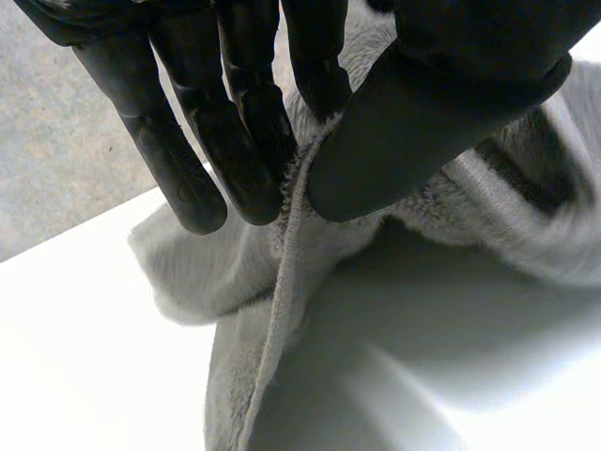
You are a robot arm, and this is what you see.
Query: What is the depth value of pixel [89, 138], in cm?
Result: 66.2 centimeters, roughly.
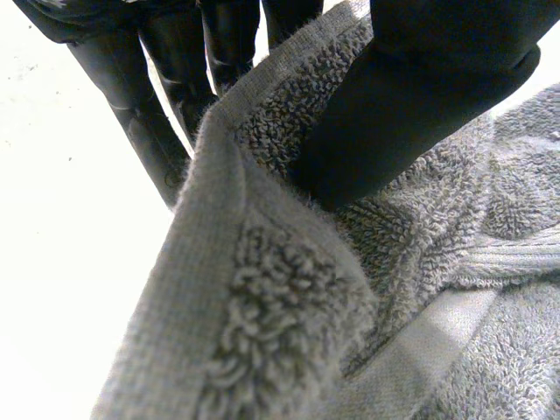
Query: What is the depth value of pixel [52, 104], in cm?
Result: 62.6 centimeters, roughly.
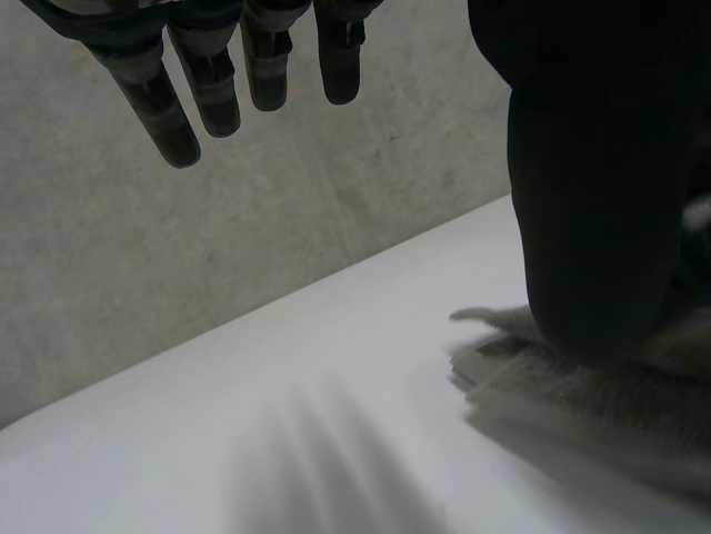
Query: What is the depth value of pixel [243, 507], in cm?
Result: 27.0 centimeters, roughly.
